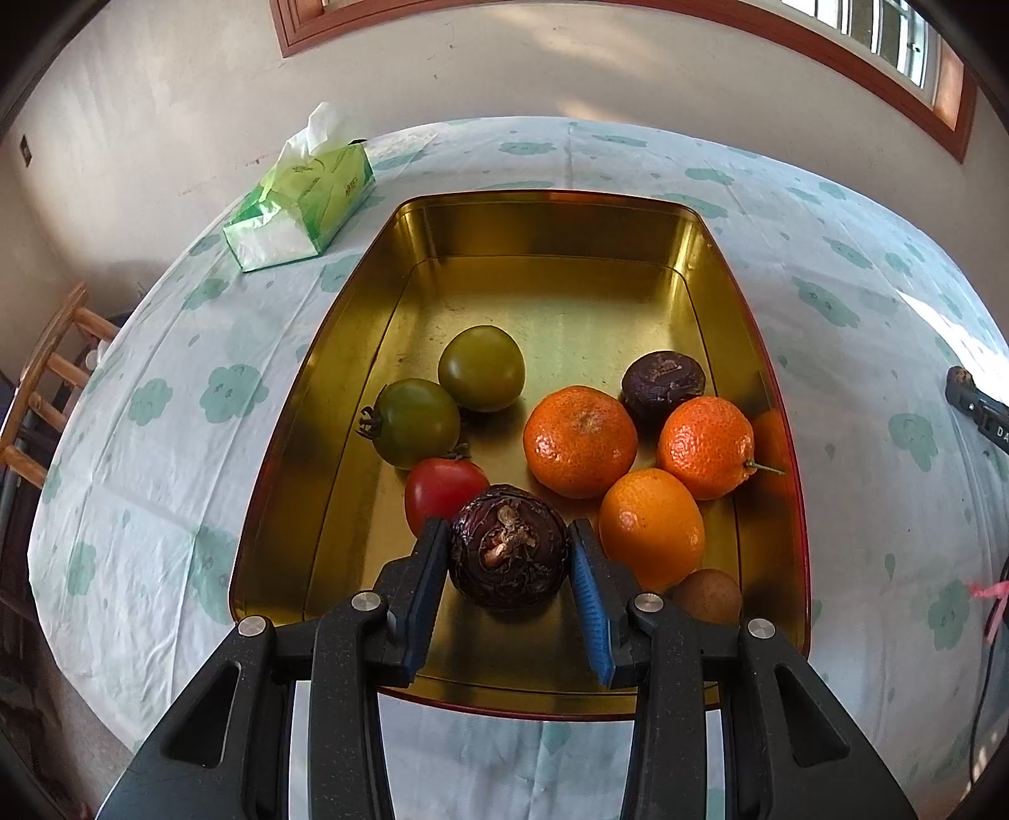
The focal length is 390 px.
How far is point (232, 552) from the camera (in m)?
0.15
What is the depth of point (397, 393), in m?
0.14
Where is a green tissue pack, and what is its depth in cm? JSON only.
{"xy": [320, 180], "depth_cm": 24.9}
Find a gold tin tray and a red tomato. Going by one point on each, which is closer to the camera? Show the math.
Gold tin tray: pixel (593, 280), depth: about 21.8 cm
Red tomato: pixel (439, 485), depth: about 13.1 cm
Compare the depths: 13.1 < 21.8
Answer: red tomato
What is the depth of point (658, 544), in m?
0.11
